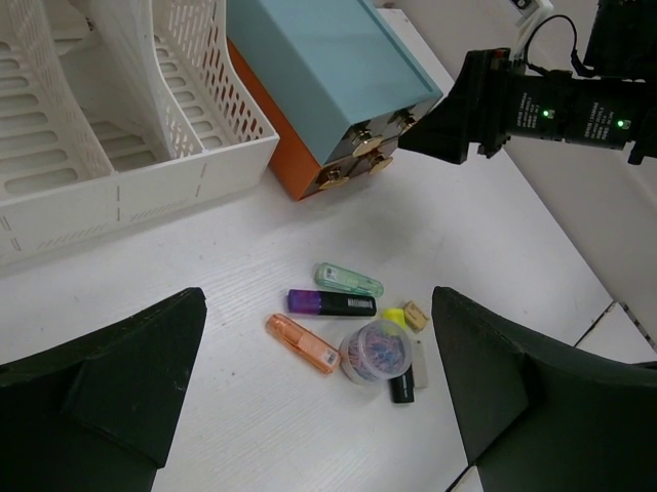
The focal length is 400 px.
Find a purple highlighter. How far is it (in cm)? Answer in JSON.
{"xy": [331, 301], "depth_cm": 43.9}
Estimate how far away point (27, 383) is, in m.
0.064
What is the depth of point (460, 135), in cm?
38.9
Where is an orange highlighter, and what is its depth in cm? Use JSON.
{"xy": [303, 343], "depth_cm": 40.8}
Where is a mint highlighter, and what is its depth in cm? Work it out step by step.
Position in the image: (348, 280)
Endpoints: (315, 272), (382, 294)
Size in the image = sqrt((382 - 315)^2 + (294 - 272)^2) = 71 px
Real size ≈ 8.7 cm
Distance = focal length * real size / size in the image = 400 * 8.7 / 71 = 49.0 cm
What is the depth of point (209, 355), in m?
0.377
